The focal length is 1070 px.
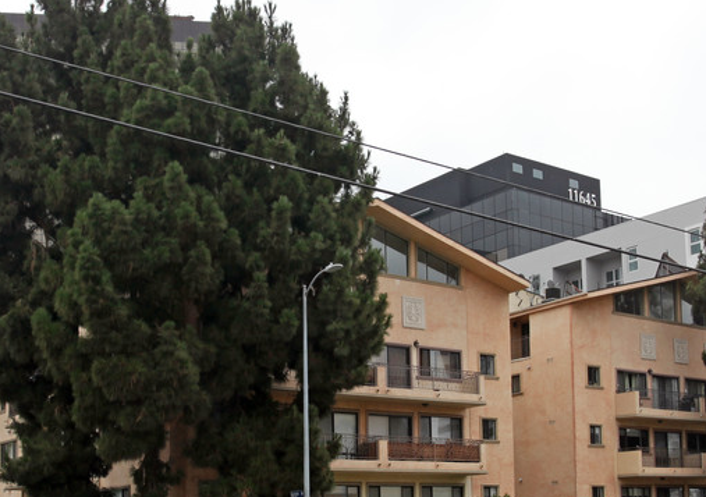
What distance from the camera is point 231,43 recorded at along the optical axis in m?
35.4

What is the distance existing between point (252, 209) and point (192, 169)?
221cm

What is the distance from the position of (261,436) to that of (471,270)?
53.7ft

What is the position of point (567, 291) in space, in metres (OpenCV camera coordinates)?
(11.36, 2.31, 57.19)

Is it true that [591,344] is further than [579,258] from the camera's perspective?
No

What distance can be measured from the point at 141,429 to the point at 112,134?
8910mm

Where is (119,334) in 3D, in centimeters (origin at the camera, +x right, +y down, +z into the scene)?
(-657, 242, 2977)

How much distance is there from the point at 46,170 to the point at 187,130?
18.3 feet

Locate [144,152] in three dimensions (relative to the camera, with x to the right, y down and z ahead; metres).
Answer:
(-6.33, -2.90, 32.47)

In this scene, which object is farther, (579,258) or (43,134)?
(579,258)

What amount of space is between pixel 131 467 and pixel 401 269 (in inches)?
540

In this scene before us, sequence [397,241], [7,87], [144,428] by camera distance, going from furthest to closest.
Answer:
1. [397,241]
2. [7,87]
3. [144,428]

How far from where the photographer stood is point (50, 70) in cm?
3684

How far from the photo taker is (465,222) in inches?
3053

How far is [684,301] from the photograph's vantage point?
54509 mm

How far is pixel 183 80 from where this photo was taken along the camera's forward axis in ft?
108

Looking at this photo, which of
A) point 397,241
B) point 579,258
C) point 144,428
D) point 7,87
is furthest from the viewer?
point 579,258

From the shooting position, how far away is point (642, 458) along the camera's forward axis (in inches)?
1952

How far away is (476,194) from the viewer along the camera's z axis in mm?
77899

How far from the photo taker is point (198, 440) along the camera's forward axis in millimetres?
32869

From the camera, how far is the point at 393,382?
41.9 m

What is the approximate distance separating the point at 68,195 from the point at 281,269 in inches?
275

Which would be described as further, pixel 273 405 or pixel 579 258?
pixel 579 258
